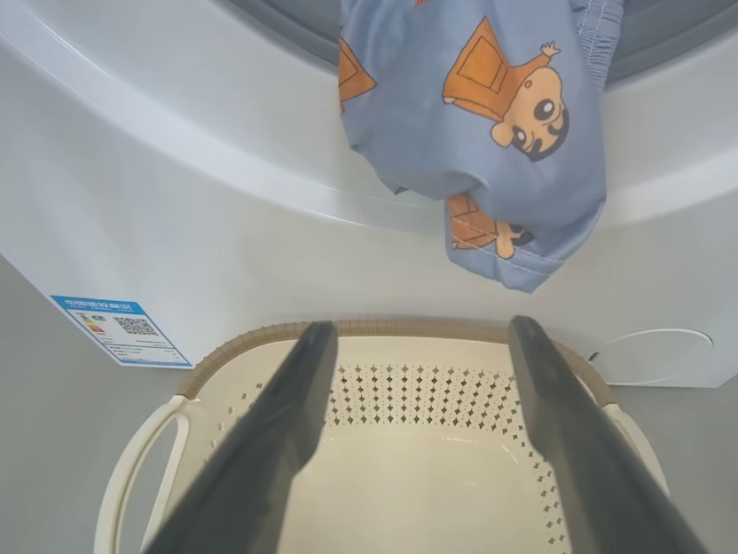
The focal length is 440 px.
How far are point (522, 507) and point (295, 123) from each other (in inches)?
13.24

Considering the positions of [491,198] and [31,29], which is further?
[31,29]

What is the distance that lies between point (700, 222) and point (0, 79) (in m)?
0.34

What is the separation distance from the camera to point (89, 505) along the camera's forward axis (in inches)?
15.91

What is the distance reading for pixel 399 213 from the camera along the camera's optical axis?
25.4 centimetres

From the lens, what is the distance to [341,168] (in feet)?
0.78

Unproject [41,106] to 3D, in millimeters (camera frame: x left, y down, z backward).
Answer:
(146, -77, -207)

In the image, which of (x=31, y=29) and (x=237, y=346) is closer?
(x=31, y=29)

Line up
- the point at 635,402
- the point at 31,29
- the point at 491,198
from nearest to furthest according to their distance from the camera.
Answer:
the point at 491,198
the point at 31,29
the point at 635,402

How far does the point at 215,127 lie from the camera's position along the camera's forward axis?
0.23 meters

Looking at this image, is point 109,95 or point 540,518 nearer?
point 109,95

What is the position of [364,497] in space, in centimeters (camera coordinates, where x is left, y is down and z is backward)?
(0.4, 18.3, -37.6)

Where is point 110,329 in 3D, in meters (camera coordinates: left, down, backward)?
(0.205, 0.042, -0.379)

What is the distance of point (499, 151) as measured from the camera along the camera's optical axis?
0.425 ft

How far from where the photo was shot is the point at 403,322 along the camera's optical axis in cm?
31.6

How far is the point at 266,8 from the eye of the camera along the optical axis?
18.3 cm

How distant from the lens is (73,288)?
33.0 cm

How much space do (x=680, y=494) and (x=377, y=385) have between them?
27.0 cm

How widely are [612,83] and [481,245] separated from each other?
0.362 ft

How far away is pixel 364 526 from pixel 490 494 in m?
0.11

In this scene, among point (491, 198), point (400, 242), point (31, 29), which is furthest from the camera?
point (400, 242)

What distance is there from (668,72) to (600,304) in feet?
0.53

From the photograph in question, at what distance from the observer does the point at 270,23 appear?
18.7cm
